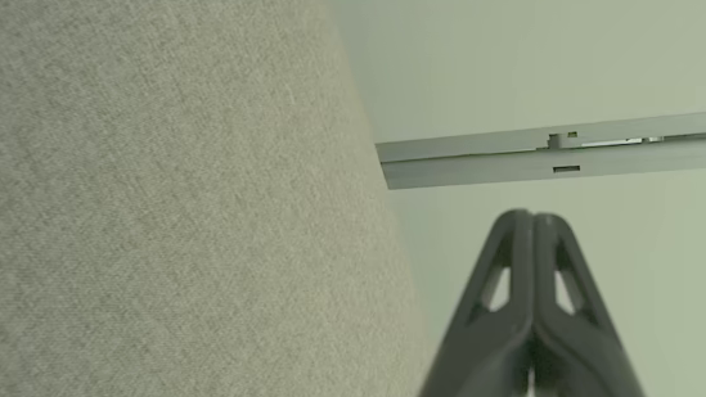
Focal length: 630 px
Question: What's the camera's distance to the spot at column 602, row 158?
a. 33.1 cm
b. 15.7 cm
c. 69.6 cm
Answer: c

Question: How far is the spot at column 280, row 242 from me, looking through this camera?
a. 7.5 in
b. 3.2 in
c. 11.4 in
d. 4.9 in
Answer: c

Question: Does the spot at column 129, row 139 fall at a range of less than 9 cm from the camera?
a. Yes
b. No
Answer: b

